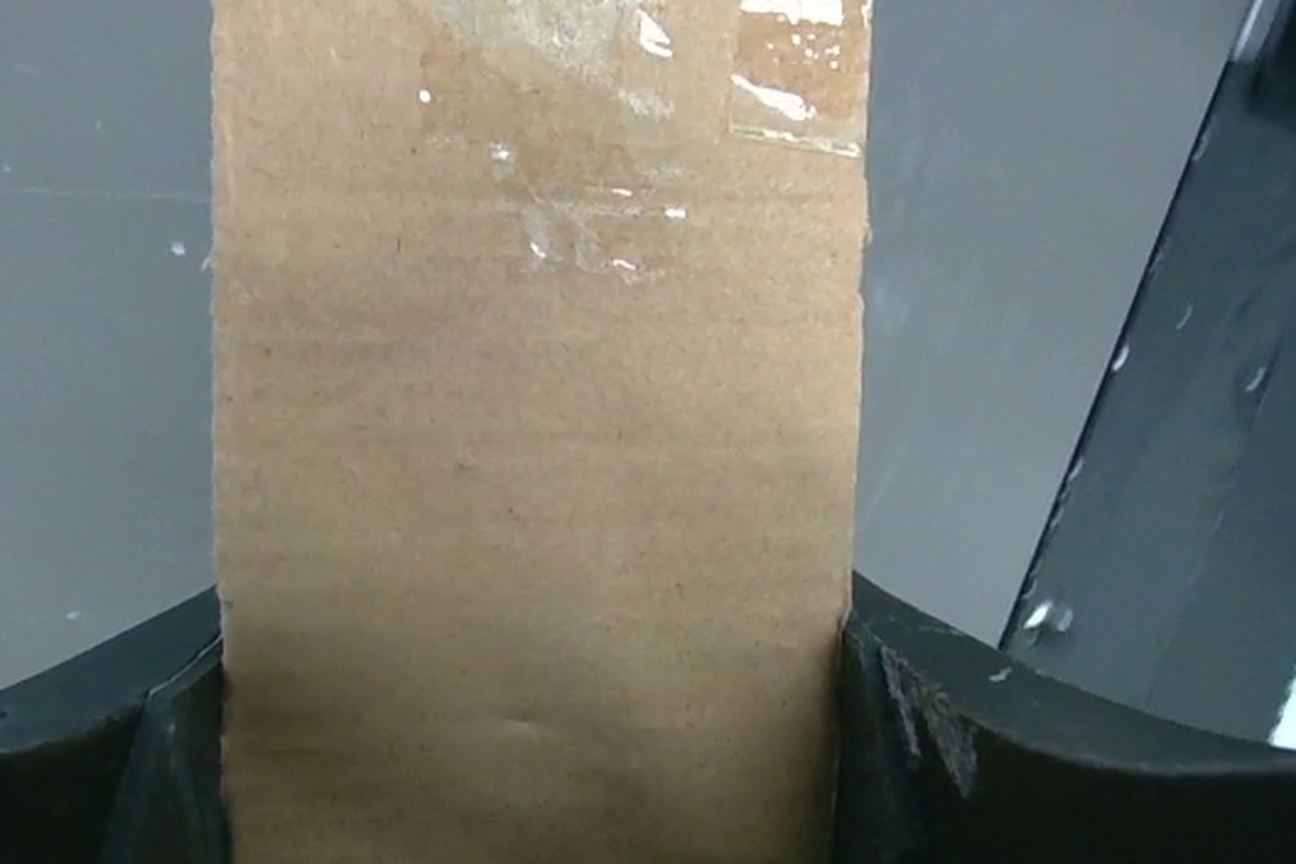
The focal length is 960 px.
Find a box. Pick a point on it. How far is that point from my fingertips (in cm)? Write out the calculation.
Where the fingertips would meet: at (546, 540), depth ≈ 14.9 cm
Box: at (541, 440), depth ≈ 8.6 cm
Ahead = object depth - fingertip depth = 8.6 - 14.9 = -6.3 cm
Right of the fingertips ≈ -0.1 cm
Down from the fingertips ≈ -1.7 cm
Total distance = √(ahead² + right² + down²) = √((-6.3)² + (-0.1)² + (-1.7)²) = 6.5 cm
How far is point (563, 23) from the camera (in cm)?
8.4
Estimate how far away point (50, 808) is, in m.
0.061
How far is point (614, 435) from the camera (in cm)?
8.7
